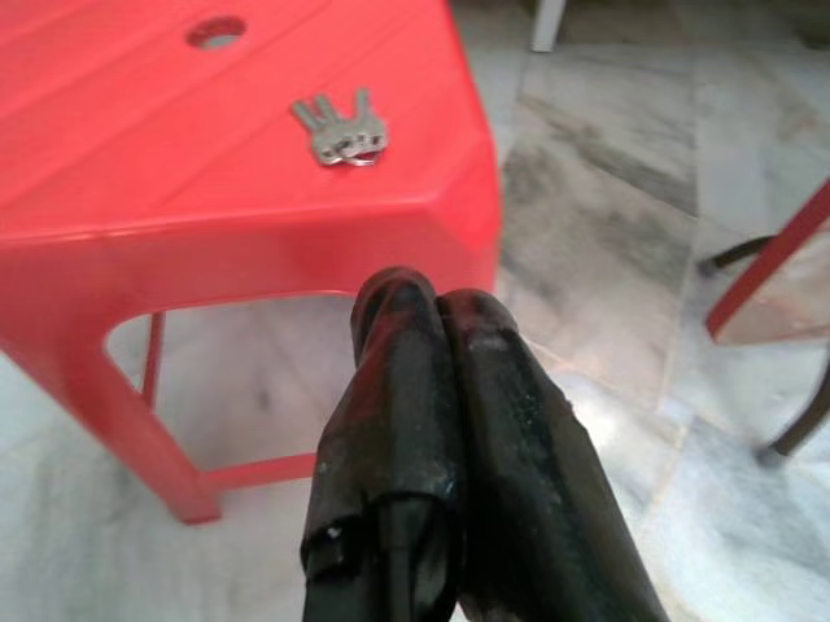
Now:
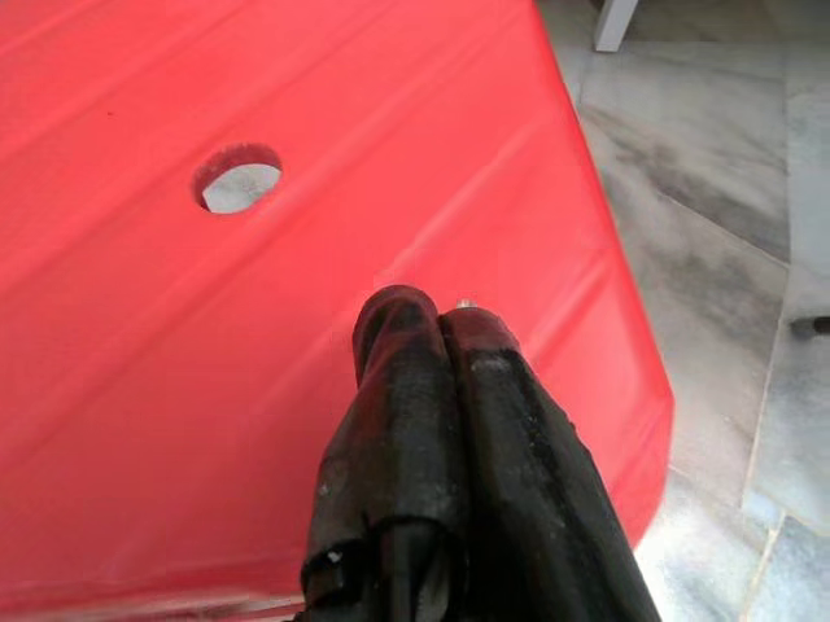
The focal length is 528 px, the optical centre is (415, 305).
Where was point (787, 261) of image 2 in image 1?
[695, 214]
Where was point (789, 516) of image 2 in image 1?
[697, 415]
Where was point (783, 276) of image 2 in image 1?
[691, 227]
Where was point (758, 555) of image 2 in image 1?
[670, 447]
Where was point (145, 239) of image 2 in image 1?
[154, 59]
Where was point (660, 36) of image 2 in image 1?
[587, 40]
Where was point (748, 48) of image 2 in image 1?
[662, 49]
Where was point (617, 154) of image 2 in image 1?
[552, 133]
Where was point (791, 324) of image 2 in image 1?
[699, 265]
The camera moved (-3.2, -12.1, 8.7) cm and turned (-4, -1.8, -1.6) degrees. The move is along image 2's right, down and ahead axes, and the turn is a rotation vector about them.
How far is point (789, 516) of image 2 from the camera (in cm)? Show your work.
In image 1: (697, 415)
Lens distortion: small
Without the rotation = (697, 415) rotated by (4, 1.8, 1.6) degrees = (712, 387)
Shift in y = 387 - 516 = -129 px
Pixels from centre = 387 - 305 = 82 px
Depth = (focal length × move down - pixels from centre × move ahead) / shift = (528 × (-12.1) - 82 × 8.7) / (-129) = (-6388.8 - 713.4) / (-129) = -7102.2 / (-129) = 55.1 cm
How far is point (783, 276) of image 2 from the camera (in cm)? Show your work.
In image 1: (691, 227)
Lens distortion: small
Without the rotation = (691, 227) rotated by (4, 1.8, 1.6) degrees = (719, 195)
Shift in y = 195 - 276 = -81 px
Pixels from centre = 195 - 305 = -110 px
Depth = (focal length × move down - pixels from centre × move ahead) / shift = (528 × (-12.1) - (-110) × 8.7) / (-81) = (-6388.8 - (-957)) / (-81) = -5431.8 / (-81) = 67.1 cm
